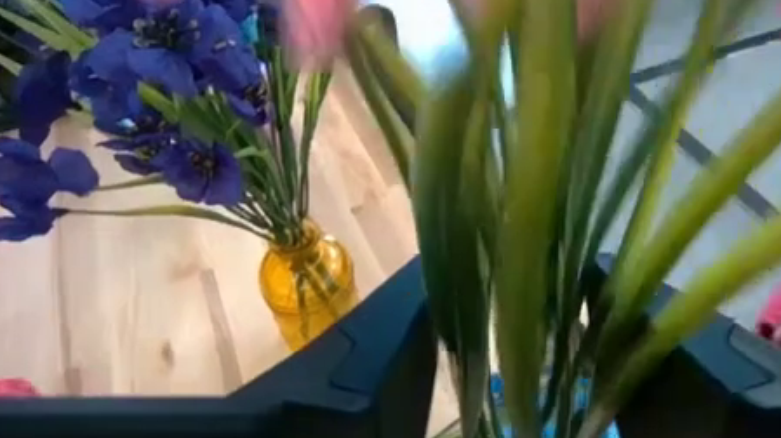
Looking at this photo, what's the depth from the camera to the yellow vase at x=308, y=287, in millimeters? 375
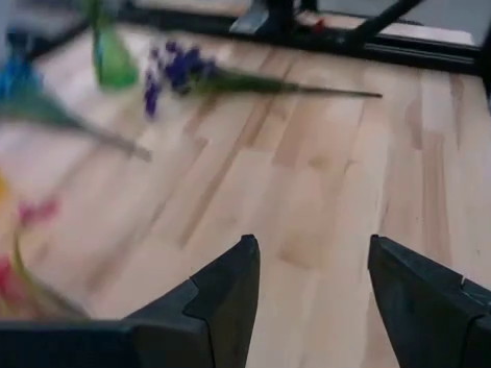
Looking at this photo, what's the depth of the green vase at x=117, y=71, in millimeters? 505
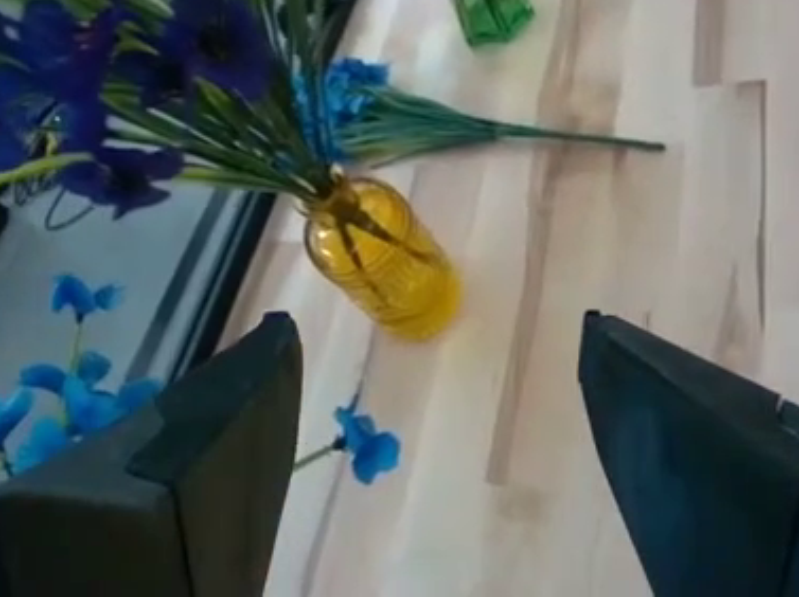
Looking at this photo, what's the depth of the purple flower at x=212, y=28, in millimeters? 199
